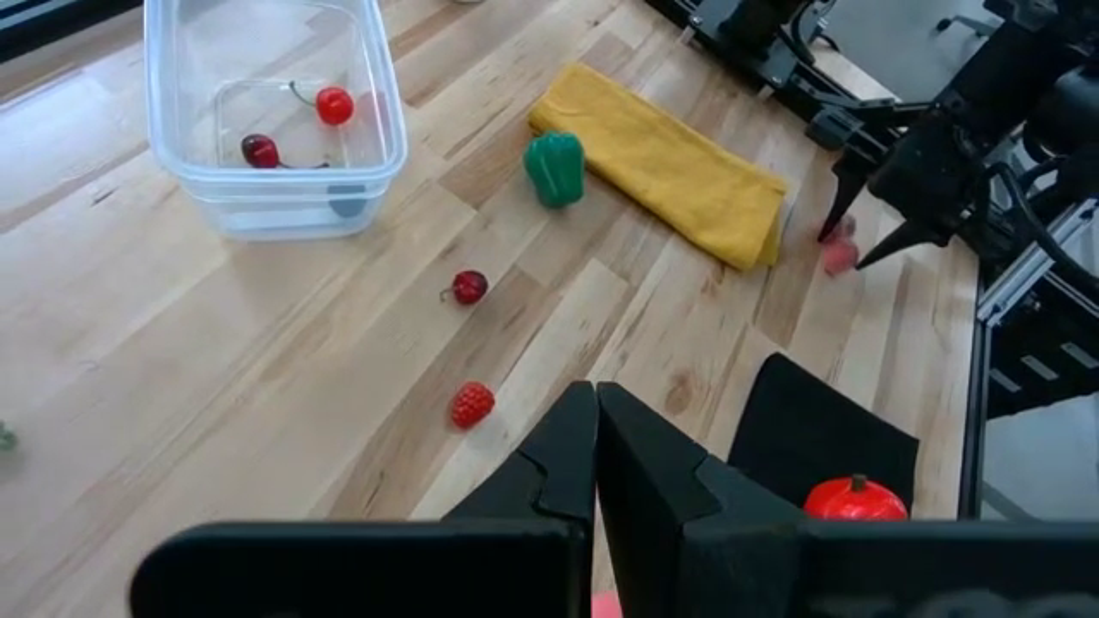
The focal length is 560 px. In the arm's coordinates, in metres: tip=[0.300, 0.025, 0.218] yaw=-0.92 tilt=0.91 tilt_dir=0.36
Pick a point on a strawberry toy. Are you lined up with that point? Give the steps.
Strawberry toy: pixel (474, 400)
Spot straight below the gripper: (425, 547)
Gap right in the picture ≈ 0.017 m
Gap up in the picture ≈ 0.079 m
Picture right, in the arm's axes = (cos(yaw), sin(yaw)) = (cos(-0.92), sin(-0.92)) = (0.606, -0.796)
Picture up, in the arm's axes = (-sin(yaw), cos(yaw)) = (0.796, 0.606)
Move = gap right × picture right + gap up × picture up = 0.017 × (0.606, -0.796) + 0.079 × (0.796, 0.606) = (0.073, 0.034) m
Target = tip + move = (0.300, 0.025) + (0.073, 0.034) = (0.373, 0.059) m
Length of the move = √(0.073² + 0.034²) = 0.081 m
Lined up (within 0.02 m)? 0.081 ≥ 0.02, so no
